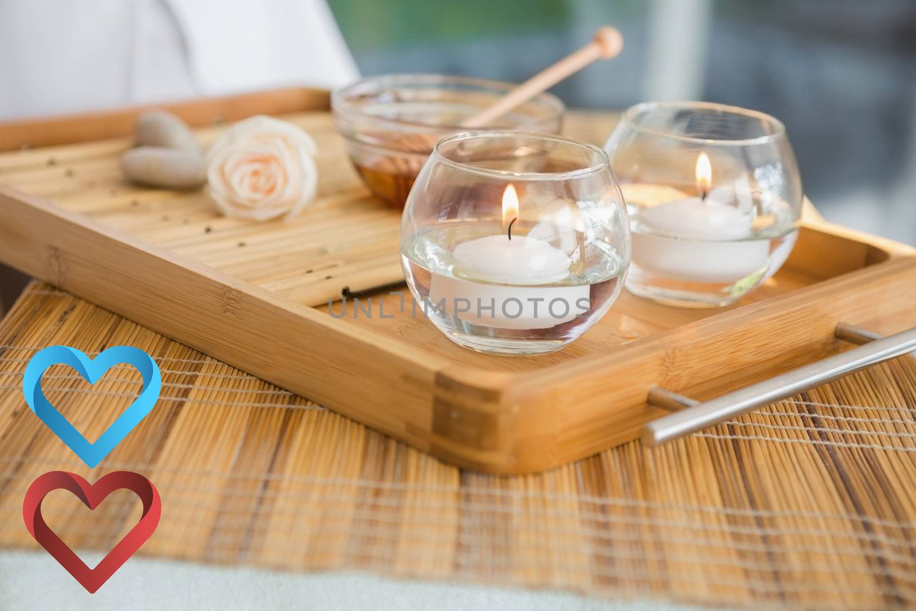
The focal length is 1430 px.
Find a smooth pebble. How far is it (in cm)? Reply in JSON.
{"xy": [164, 166], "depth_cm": 67.9}
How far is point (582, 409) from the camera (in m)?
0.500
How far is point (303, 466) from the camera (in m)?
0.504
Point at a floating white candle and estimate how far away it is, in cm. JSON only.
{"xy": [510, 279], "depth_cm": 51.4}
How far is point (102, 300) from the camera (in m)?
0.592
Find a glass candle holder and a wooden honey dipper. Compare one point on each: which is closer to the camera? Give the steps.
Glass candle holder: pixel (514, 239), depth ≈ 52.0 cm
Wooden honey dipper: pixel (504, 105), depth ≈ 70.6 cm
Depths: 52.0 < 70.6
Closer to the camera: glass candle holder
